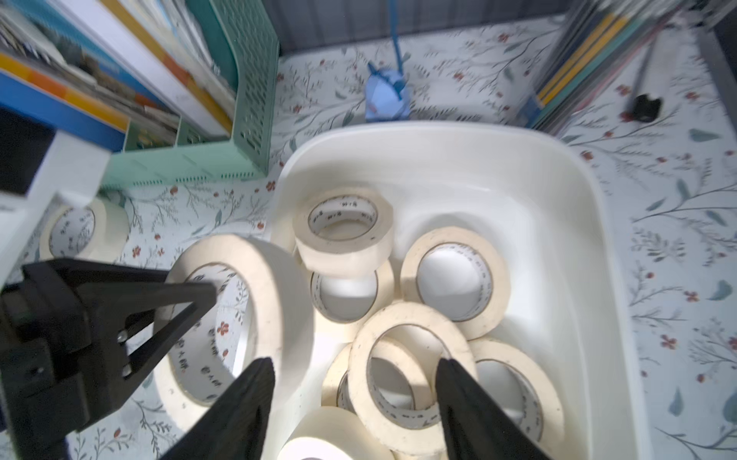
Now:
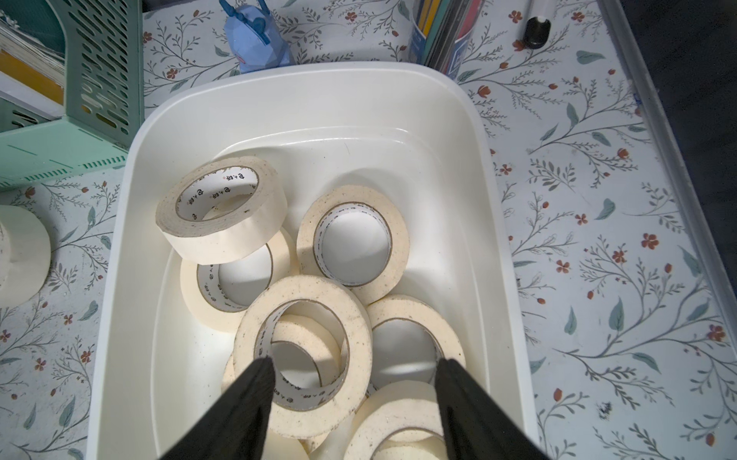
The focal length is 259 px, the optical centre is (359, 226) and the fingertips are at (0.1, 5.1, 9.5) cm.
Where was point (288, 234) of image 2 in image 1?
[392, 261]
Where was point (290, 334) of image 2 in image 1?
[389, 354]
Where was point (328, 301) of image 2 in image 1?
[439, 332]
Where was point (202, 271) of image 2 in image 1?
[314, 281]
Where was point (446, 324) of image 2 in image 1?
[544, 376]
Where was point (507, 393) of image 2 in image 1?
out of view
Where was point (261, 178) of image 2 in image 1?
[380, 210]
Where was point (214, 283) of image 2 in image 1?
[318, 293]
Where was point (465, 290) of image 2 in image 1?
[562, 346]
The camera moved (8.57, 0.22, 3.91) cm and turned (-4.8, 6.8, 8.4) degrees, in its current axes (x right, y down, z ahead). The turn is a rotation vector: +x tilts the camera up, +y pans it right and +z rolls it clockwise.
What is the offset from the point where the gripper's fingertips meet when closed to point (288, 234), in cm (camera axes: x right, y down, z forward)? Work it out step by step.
In image 1: (392, 261)
Lens distortion: small
Without the rotation = (392, 261) rotated by (4.8, -6.8, -8.4) degrees = (364, 236)
Shift in x = 364 − 288 = 76 px
Pixels from centre = 364 − 359 = 5 px
Depth = (focal length × move right − pixels from centre × move ahead) / shift = (259 × 8.57 − 5 × 3.91) / 76 = (2219.63 − 19.55) / 76 = 2200.08 / 76 = 28.9 cm
Right of the camera = (x − centre x) × depth / focal length = (288 − 359) × 28.9 / 259 = -7.9 cm
Down from the camera = (y − centre y) × depth / focal length = (234 − 226) × 28.9 / 259 = 0.9 cm
Offset = (right, down, depth) − fingertips = (-7.9, 0.9, 28.9) − (0.1, 5.1, 9.5) = (-8.0, -4.2, 19.4) cm
Would closing now pinch that exact spot? no
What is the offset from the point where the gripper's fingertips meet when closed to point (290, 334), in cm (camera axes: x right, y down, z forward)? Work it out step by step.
In image 1: (389, 354)
Lens distortion: small
Without the rotation = (389, 354) rotated by (4.8, -6.8, -8.4) degrees = (374, 324)
Shift in x = 374 − 290 = 84 px
Pixels from centre = 374 − 359 = 15 px
Depth = (focal length × move right − pixels from centre × move ahead) / shift = (259 × 8.57 − 15 × 3.91) / 84 = (2219.63 − 58.65) / 84 = 2160.98 / 84 = 25.7 cm
Right of the camera ≈ -6.8 cm
Down from the camera ≈ 10.0 cm
Offset = (right, down, depth) − fingertips = (-6.8, 10.0, 25.7) − (0.1, 5.1, 9.5) = (-6.9, 4.9, 16.2) cm
Would closing now pinch that exact spot? no
